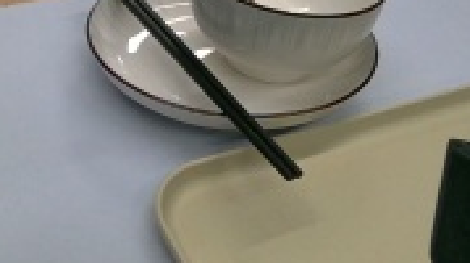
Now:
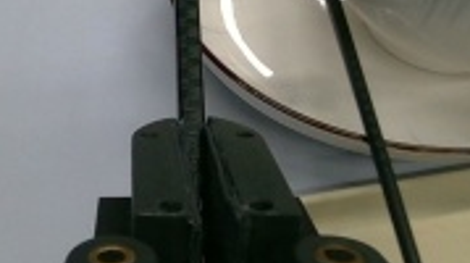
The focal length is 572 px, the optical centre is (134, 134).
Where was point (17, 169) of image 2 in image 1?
[8, 176]
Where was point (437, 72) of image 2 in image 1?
[275, 80]
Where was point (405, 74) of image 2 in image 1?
[257, 86]
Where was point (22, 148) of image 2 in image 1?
[9, 164]
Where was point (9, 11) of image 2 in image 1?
out of view
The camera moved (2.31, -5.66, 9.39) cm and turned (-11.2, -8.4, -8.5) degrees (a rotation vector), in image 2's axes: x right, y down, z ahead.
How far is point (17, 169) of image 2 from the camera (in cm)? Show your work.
In image 1: (8, 176)
Lens distortion: small
With the camera's turn undone = (8, 176) rotated by (11.2, 8.4, 8.5) degrees = (97, 52)
Disparity in y = 52 - 169 = -117 px
Pixels from centre = 52 - 134 = -82 px
Depth = (focal length * move down - pixels from centre * move ahead) / disparity = (572 * (-5.66) - (-82) * 9.39) / (-117) = (-3237.52 - (-769.98)) / (-117) = -2467.54 / (-117) = 21.1 cm
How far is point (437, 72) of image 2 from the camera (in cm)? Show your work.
In image 1: (275, 80)
Lens distortion: small
With the camera's turn undone = (275, 80) rotated by (11.2, 8.4, 8.5) degrees = (391, -12)
Disparity in y = -12 - 72 = -84 px
Pixels from centre = -12 - 134 = -146 px
Depth = (focal length * move down - pixels from centre * move ahead) / disparity = (572 * (-5.66) - (-146) * 9.39) / (-84) = (-3237.52 - (-1370.94)) / (-84) = -1866.58 / (-84) = 22.2 cm
